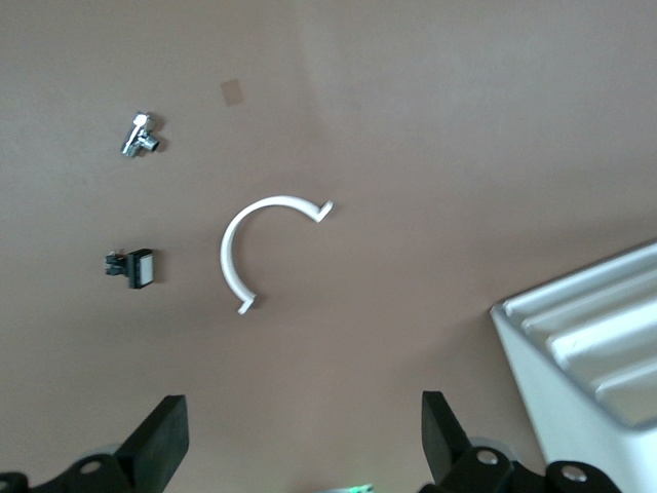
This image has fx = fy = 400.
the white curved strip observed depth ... 54.8 cm.
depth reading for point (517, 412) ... 63.3 cm.
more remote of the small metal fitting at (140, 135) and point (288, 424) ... Point (288, 424).
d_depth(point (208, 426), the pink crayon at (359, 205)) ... Not visible.
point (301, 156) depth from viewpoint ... 53.2 cm.
